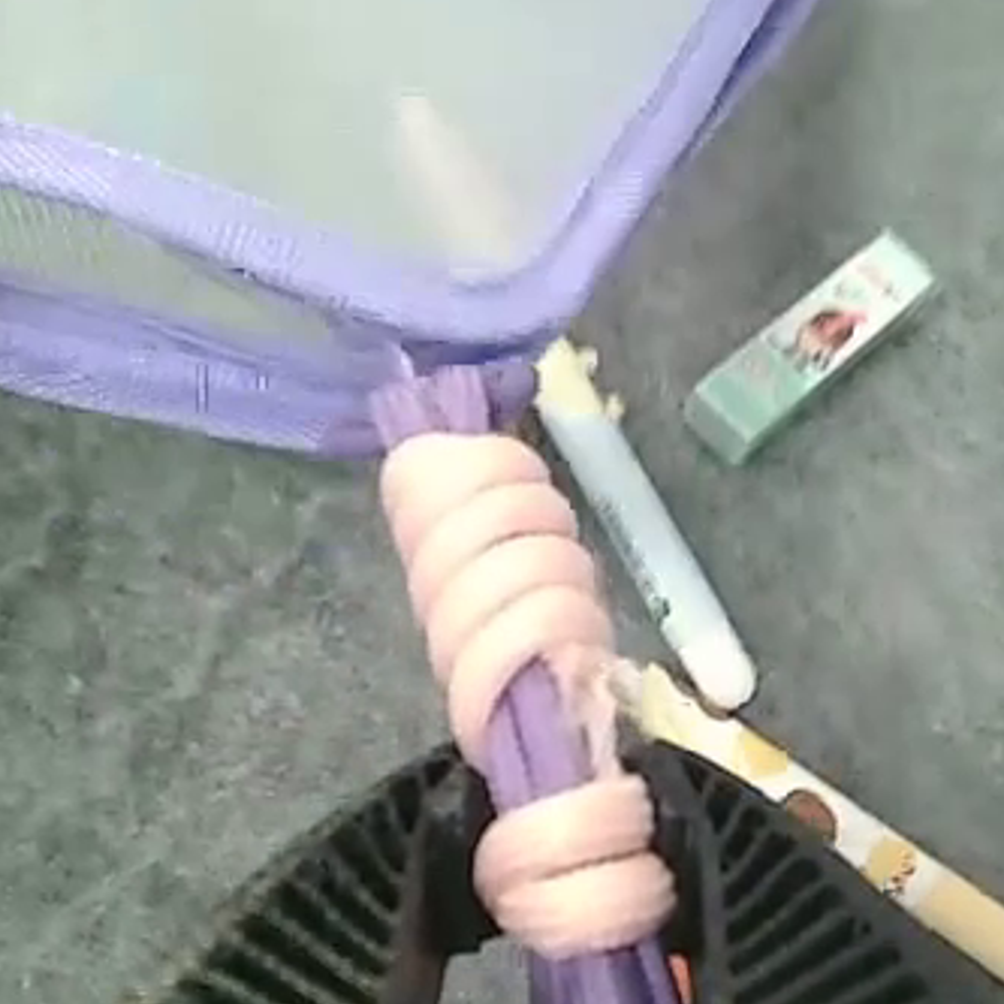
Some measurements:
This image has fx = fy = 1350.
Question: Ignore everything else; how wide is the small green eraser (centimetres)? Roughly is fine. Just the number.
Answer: 2

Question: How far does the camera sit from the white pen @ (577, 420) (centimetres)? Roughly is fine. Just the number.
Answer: 28

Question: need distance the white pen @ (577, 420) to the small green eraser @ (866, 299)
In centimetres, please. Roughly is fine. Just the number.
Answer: 7

